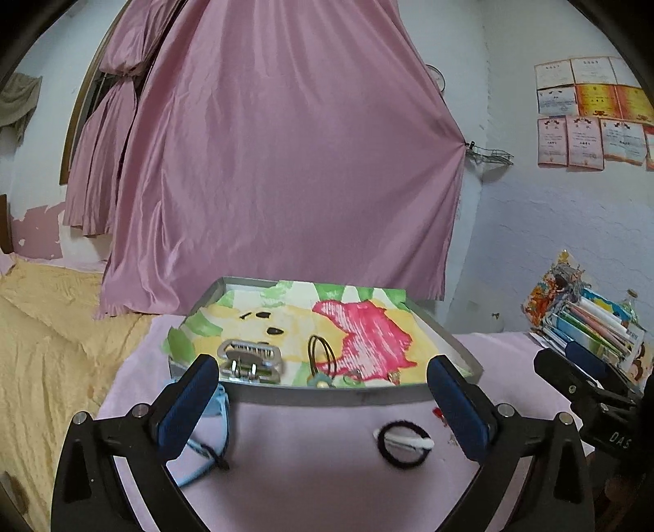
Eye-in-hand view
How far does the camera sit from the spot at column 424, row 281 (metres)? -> About 1.233 metres.
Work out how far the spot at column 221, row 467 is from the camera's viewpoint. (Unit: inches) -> I'd estimate 5.3 inches.
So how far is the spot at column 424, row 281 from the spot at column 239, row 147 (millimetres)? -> Around 1072 millimetres, point to point.
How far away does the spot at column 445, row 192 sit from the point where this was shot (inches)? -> It's about 42.7 inches away.
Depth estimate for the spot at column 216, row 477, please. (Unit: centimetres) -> It's roughly 12.8 centimetres from the lens.
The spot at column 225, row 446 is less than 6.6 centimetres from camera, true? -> No
